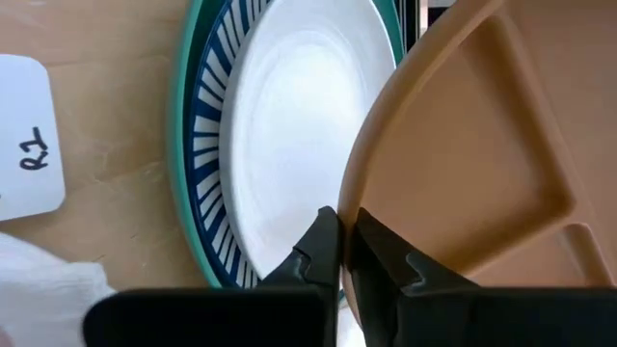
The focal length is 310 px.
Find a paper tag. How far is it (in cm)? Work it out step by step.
Location: (31, 163)
Edges: (32, 60), (32, 214)
Size in pixels = 214 − 60 = 154 px
Real size ≈ 5.0 cm
Depth = focal length × real size / size in pixels = 310 × 5.0 / 154 = 10.1 cm
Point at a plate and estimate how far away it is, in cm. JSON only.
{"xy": [313, 67], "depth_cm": 19.0}
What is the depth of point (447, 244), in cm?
12.7
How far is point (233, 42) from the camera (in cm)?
13.1
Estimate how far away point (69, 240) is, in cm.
11.3
